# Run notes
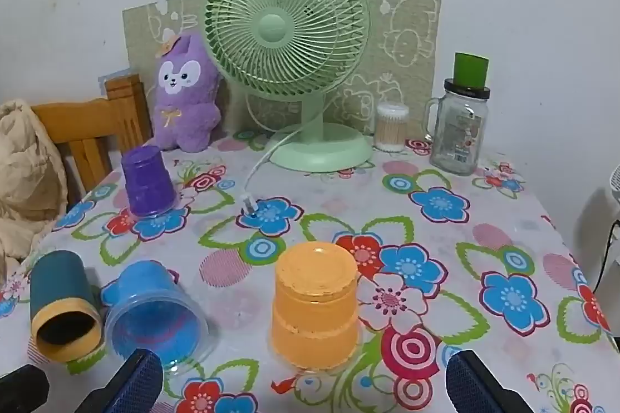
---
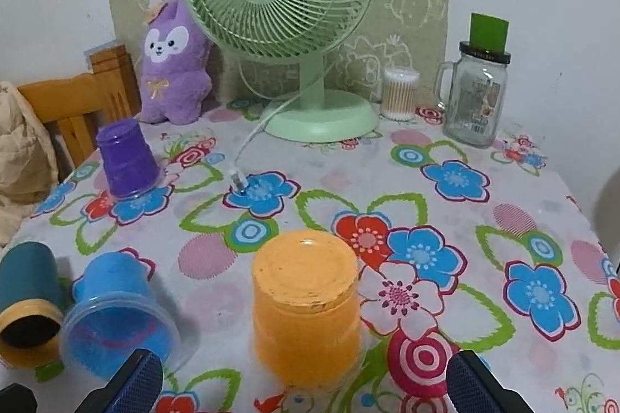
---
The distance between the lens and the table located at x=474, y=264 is 264 millimetres.
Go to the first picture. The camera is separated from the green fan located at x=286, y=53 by 351 millimetres.
